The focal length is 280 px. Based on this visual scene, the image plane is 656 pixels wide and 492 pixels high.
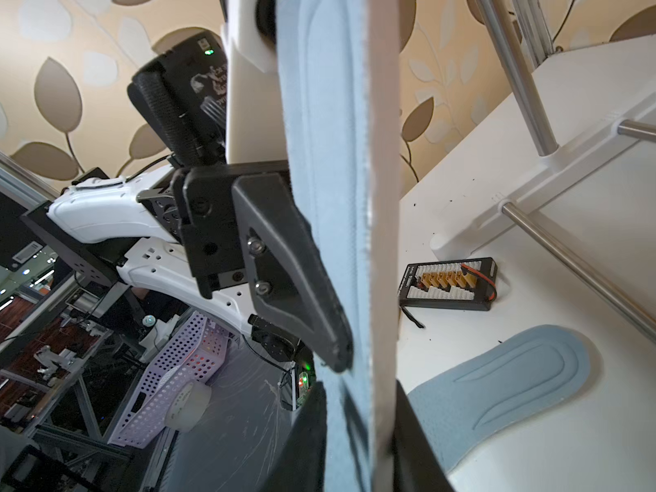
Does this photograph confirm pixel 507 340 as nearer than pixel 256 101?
No

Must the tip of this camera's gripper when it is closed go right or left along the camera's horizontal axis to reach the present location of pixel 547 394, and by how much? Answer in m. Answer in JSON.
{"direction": "right", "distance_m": 0.192}

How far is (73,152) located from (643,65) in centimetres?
103.4

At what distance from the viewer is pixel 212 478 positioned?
53.1 centimetres

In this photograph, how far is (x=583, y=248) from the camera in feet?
0.941

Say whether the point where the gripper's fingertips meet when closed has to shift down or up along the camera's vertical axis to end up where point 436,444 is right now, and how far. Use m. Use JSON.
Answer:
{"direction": "down", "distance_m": 0.145}

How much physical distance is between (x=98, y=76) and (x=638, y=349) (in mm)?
872

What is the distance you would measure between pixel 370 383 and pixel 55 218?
0.447 m

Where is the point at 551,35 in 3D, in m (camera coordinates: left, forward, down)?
(-0.508, 0.572, -0.446)

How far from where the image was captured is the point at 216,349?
2.607 feet

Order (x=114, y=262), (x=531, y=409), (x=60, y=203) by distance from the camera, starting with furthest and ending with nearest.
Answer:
(x=114, y=262) > (x=60, y=203) > (x=531, y=409)

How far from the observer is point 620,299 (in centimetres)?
23.6

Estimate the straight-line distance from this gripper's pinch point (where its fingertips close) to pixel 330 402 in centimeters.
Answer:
0.8

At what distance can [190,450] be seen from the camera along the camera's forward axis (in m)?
0.655

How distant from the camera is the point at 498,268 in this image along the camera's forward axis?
1.149 ft

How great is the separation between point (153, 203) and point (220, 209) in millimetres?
177

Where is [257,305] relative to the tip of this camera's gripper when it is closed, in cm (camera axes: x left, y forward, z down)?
(4.0, 2.8, -2.5)

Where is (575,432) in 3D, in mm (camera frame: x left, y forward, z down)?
(-204, 211, 143)

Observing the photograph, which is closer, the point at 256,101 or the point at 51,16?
the point at 256,101

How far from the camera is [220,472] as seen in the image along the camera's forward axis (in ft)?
1.723

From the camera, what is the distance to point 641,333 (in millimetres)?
213

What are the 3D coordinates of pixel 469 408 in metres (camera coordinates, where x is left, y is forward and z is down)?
(-0.149, 0.280, 0.159)

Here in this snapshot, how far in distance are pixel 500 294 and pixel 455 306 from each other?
5.6 centimetres

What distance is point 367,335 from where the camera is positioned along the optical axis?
64 millimetres

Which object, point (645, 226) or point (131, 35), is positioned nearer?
point (645, 226)

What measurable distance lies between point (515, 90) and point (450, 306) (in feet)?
0.853

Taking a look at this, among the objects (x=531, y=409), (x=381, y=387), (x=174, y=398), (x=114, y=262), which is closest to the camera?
(x=381, y=387)
